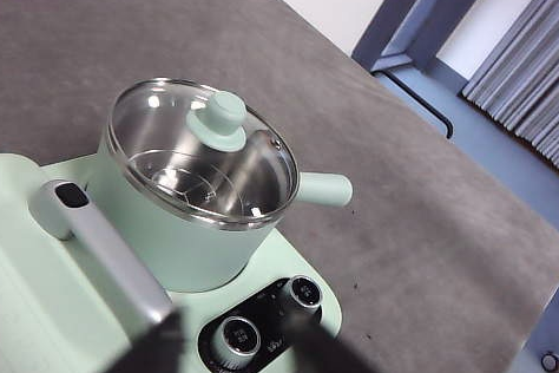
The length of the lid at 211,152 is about 14.9 cm.
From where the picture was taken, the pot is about 42.6 cm away.
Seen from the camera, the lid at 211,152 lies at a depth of 42.5 cm.
